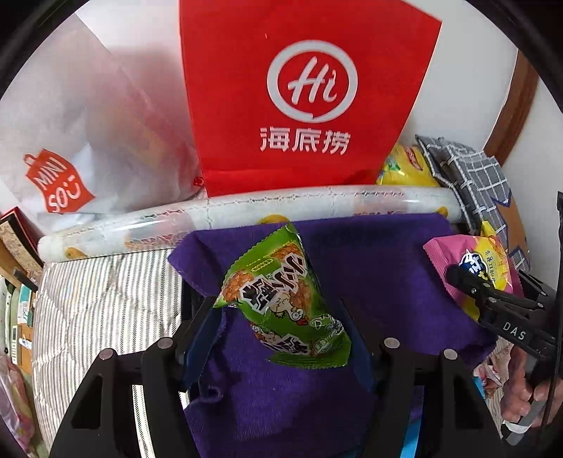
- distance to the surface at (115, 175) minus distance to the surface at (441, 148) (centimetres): -8.3
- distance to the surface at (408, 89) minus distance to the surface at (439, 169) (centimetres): -13.9
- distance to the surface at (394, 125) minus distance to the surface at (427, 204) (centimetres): -5.0
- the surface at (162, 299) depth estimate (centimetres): 19.1
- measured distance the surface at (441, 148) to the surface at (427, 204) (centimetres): 11.2
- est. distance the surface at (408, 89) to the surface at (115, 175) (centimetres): 30.2
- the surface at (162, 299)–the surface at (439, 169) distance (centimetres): 45.1
